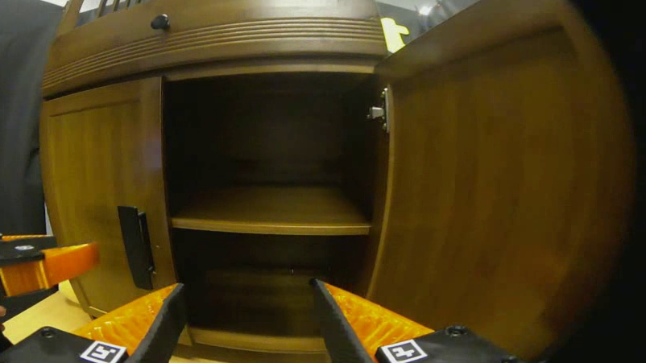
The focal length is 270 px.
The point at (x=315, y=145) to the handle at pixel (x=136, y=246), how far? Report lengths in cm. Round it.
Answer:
48 centimetres.
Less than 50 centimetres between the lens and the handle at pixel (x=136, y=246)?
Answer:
Yes.
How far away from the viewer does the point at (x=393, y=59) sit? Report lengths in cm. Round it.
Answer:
24 centimetres.
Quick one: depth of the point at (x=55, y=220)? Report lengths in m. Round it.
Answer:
0.25 metres.
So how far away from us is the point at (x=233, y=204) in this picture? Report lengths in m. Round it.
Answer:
0.41 metres.
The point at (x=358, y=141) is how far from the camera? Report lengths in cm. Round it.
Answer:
44 centimetres.
